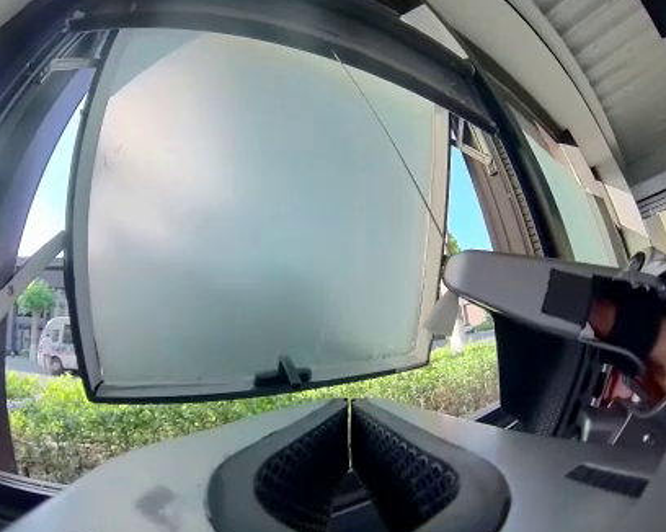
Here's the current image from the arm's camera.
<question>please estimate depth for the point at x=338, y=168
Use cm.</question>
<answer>52.0cm</answer>
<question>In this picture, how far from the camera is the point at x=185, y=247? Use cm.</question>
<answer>41.2cm</answer>
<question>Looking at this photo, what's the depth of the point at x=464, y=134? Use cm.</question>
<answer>54.9cm</answer>
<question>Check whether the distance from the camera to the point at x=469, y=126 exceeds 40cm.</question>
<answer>Yes</answer>
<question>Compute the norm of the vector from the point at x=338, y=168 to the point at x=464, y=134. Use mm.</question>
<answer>348mm</answer>
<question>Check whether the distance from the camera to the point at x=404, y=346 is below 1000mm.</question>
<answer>Yes</answer>
